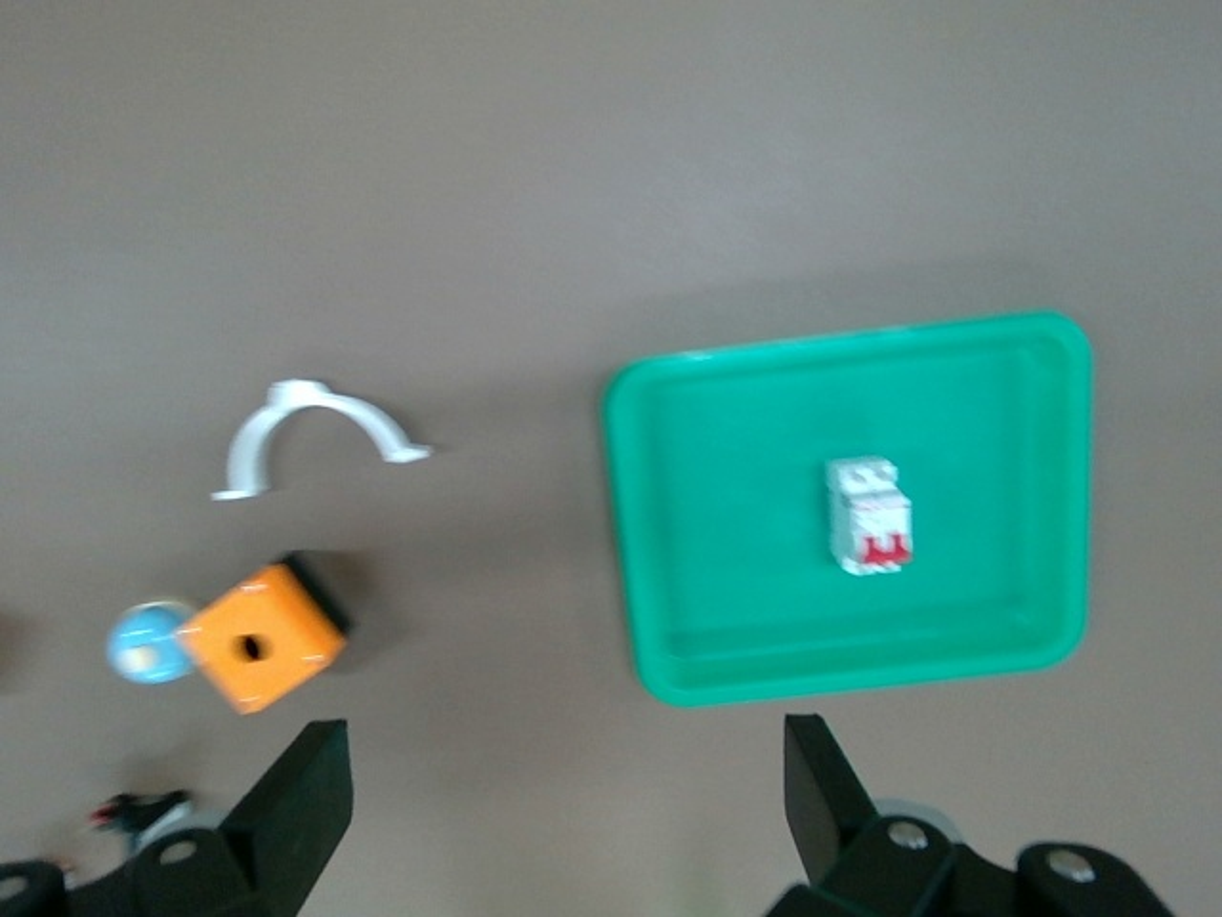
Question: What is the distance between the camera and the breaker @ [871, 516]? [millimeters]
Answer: 481

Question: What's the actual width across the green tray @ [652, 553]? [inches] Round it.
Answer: 13

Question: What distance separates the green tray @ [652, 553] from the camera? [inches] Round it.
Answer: 21

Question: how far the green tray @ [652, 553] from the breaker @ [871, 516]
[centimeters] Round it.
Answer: 16

